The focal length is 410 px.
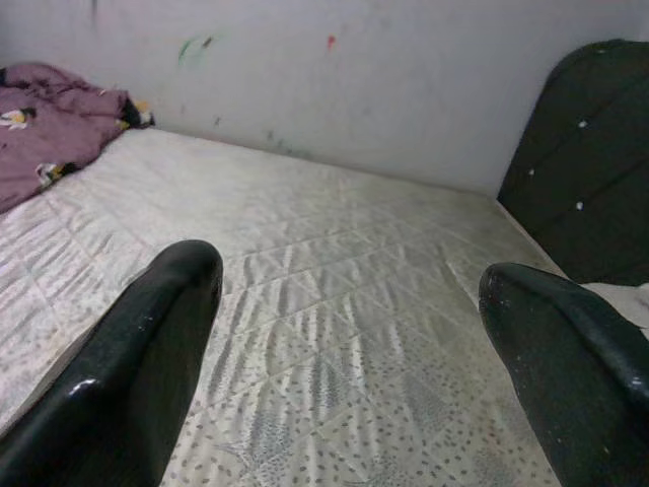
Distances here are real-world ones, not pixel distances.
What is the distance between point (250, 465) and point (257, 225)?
0.57 meters

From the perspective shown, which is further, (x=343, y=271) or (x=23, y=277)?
(x=343, y=271)

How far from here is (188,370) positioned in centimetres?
8.3

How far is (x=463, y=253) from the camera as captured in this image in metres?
1.06

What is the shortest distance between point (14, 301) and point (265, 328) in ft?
1.21

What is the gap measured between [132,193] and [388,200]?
2.348 feet

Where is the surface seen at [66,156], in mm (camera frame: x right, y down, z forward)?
(-638, -208, 1005)

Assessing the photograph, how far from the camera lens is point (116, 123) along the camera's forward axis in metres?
1.26

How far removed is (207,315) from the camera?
9.5cm

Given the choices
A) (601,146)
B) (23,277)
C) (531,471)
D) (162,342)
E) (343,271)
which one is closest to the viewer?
(162,342)

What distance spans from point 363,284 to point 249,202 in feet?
1.29

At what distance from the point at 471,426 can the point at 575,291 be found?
58.8 centimetres

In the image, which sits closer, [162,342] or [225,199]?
[162,342]

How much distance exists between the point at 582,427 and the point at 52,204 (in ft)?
3.32

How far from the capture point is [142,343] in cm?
6.4

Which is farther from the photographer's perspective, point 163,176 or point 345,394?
point 163,176

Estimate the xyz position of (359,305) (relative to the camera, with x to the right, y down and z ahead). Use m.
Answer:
(0.059, 0.119, 0.772)

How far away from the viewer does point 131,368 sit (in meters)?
0.06

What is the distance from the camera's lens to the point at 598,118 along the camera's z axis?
3.435 ft

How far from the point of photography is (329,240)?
3.184 feet

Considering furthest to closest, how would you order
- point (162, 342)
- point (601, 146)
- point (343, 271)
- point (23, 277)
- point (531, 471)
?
point (601, 146) → point (343, 271) → point (23, 277) → point (531, 471) → point (162, 342)

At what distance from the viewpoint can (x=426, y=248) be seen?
3.416 ft

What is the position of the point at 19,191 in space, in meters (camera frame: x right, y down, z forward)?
(-0.641, -0.106, 0.857)
